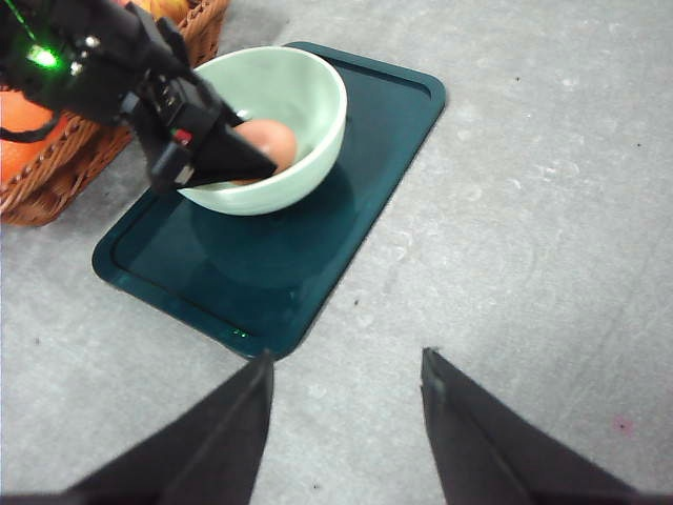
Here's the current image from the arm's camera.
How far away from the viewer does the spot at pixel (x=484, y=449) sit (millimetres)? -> 80 millimetres.
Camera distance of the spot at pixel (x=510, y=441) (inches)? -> 3.2 inches.
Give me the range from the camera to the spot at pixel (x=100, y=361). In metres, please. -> 0.294 metres.
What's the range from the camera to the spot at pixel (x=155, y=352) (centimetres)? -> 29.4 centimetres.
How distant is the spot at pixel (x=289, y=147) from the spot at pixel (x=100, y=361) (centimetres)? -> 17.8 centimetres.
